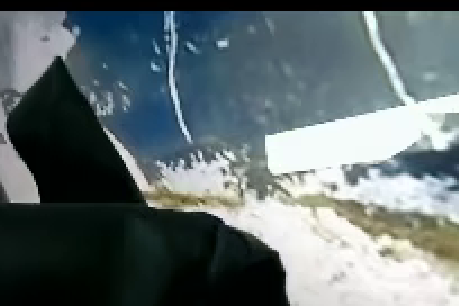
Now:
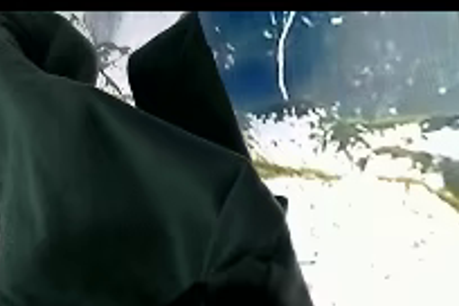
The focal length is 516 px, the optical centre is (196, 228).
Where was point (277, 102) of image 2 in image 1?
[183, 146]
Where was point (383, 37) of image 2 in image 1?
[282, 62]
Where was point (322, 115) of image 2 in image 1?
[232, 159]
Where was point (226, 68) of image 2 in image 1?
[124, 111]
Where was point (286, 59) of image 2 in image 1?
[181, 95]
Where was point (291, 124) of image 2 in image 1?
[202, 172]
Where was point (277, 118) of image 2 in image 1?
[186, 164]
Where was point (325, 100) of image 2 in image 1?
[231, 140]
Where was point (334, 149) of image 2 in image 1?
[252, 199]
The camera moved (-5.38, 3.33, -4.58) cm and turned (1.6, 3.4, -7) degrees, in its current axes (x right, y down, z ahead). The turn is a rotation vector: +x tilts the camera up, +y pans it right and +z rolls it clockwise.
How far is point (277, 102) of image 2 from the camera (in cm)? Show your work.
In image 1: (183, 146)
Lens distortion: small
Corrected for the turn = (183, 146) rotated by (-1.6, -3.4, 7) degrees = (162, 158)
Parallax in x = 162 - 277 = -115 px
Pixels from centre = 162 - 196 = -34 px
Depth = (focal length × move right - pixels from centre × move ahead) / parallax = (516 × (-5.38) - (-34) × (-4.58)) / (-115) = (-2776.08 - 155.72) / (-115) = -2931.8 / (-115) = 25.5 cm
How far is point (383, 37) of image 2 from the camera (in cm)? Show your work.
In image 1: (282, 62)
Lens distortion: small
Corrected for the turn = (282, 62) rotated by (-1.6, -3.4, 7) degrees = (269, 89)
Parallax in x = 269 - 383 = -114 px
Pixels from centre = 269 - 196 = 73 px
Depth = (focal length × move right - pixels from centre × move ahead) / parallax = (516 × (-5.38) - 73 × (-4.58)) / (-114) = (-2776.08 - (-334.34)) / (-114) = -2441.74 / (-114) = 21.4 cm
